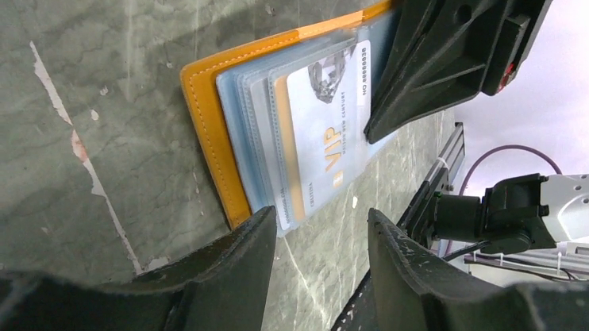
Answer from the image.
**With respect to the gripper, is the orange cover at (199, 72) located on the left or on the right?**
Left.

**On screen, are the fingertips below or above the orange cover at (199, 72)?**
In the shot, the fingertips are below the orange cover at (199, 72).

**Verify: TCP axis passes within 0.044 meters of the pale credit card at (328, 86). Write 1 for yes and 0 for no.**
1

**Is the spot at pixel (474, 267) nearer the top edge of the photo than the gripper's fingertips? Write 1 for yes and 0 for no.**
0.

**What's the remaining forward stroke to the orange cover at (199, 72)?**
The orange cover at (199, 72) is 0.029 meters ahead.

